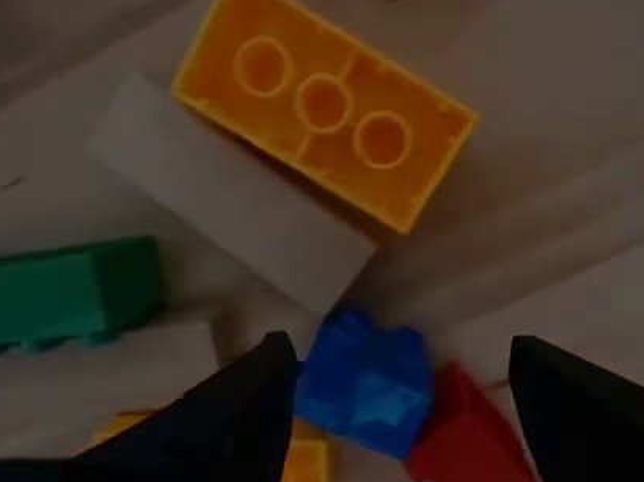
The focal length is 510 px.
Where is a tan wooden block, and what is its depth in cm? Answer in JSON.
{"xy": [234, 189], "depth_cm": 12.8}
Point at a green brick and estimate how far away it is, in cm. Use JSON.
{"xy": [7, 299], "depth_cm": 12.2}
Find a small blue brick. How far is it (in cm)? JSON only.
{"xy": [363, 383], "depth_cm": 11.9}
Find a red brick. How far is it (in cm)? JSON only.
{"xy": [476, 454], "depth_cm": 12.2}
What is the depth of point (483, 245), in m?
0.142
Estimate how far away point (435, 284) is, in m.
0.146
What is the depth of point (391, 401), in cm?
12.0
